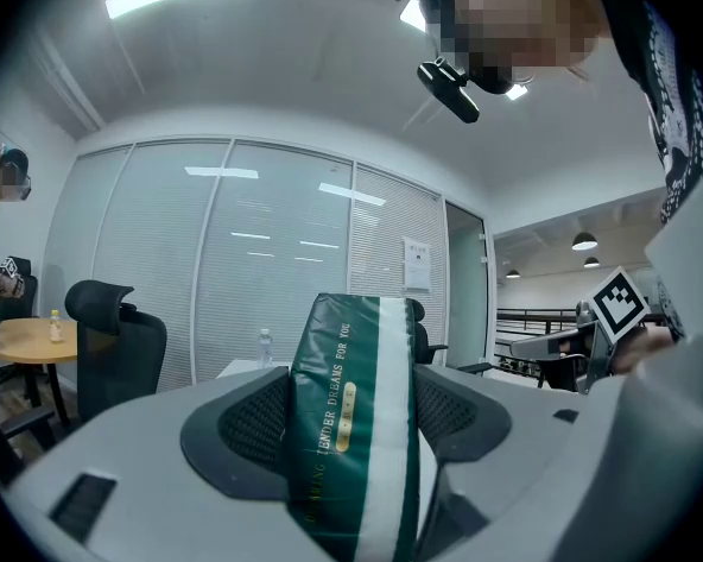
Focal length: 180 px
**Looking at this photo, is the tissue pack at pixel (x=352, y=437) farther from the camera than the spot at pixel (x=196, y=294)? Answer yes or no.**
No.

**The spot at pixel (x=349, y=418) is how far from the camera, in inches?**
2.8

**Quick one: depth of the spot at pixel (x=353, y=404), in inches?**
3.0

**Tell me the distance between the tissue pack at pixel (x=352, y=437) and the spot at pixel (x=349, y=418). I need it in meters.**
0.009

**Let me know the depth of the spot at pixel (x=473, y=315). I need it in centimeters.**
213.4

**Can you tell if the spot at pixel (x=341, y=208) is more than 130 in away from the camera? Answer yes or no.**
No.

